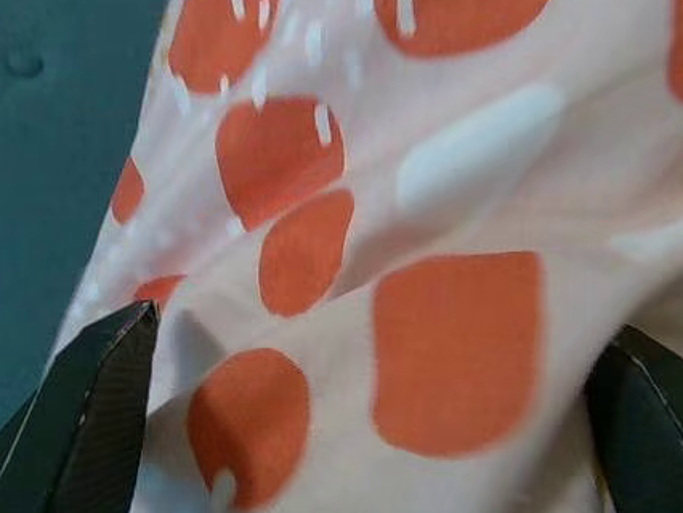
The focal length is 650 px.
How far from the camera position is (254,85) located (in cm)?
13.4

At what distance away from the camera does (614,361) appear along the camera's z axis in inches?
3.62

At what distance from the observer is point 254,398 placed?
0.322 ft

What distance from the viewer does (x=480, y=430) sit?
8.4cm

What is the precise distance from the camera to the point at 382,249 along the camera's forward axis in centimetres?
10.5

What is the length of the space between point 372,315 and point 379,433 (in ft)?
0.056

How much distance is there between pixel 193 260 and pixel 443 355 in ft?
0.217

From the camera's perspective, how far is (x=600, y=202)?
9.9 cm

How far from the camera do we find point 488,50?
4.28 inches

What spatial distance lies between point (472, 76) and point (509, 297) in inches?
1.58

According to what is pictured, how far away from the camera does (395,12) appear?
0.117 metres

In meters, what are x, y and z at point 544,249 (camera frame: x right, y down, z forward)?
(0.029, -0.001, 0.093)

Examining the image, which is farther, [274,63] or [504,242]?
[274,63]

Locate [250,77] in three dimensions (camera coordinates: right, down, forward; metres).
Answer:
(-0.019, -0.038, 0.136)

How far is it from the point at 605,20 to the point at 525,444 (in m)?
0.065

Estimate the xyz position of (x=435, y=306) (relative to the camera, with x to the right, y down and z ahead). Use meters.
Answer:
(0.013, 0.007, 0.093)

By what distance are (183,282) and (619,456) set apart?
0.082 meters

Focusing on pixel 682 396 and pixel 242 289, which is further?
pixel 242 289

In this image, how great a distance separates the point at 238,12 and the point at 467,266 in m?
0.085

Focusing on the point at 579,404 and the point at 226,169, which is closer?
the point at 579,404

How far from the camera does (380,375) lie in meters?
0.093
